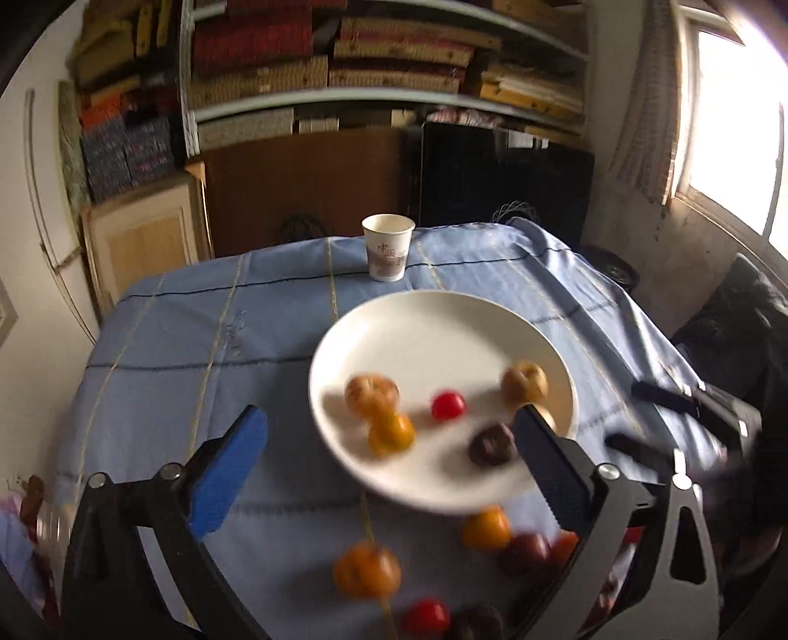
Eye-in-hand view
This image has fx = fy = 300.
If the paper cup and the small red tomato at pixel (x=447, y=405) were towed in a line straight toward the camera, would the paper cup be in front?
no

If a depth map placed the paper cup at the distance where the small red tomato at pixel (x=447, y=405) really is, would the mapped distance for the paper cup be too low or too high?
too low

